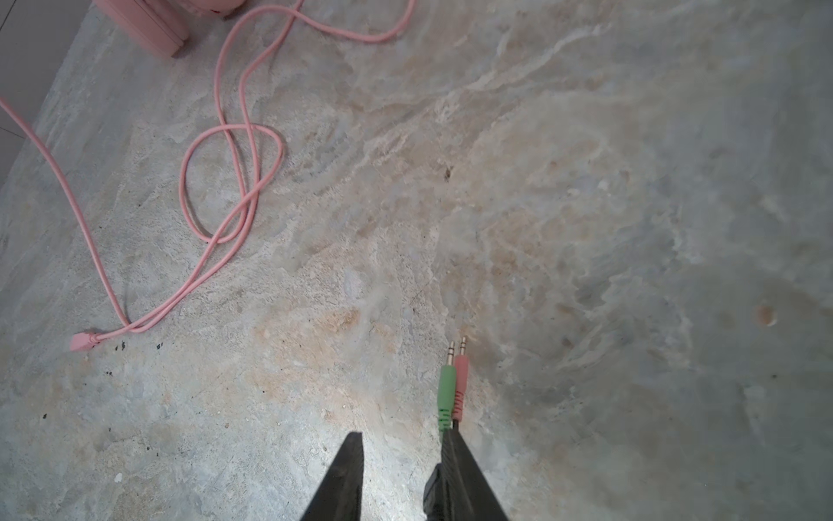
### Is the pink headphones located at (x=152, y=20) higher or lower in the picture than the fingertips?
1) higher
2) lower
1

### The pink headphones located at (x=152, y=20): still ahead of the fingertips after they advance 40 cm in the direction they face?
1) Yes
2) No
2

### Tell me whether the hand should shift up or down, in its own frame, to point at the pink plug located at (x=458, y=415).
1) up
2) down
2

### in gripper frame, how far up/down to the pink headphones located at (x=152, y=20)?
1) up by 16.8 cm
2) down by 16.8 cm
1

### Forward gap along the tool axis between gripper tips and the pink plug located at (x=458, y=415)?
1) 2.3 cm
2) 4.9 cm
2

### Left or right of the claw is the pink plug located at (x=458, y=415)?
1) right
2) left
1

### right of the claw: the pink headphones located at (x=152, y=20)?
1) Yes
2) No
2

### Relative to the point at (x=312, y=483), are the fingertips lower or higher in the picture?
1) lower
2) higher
2

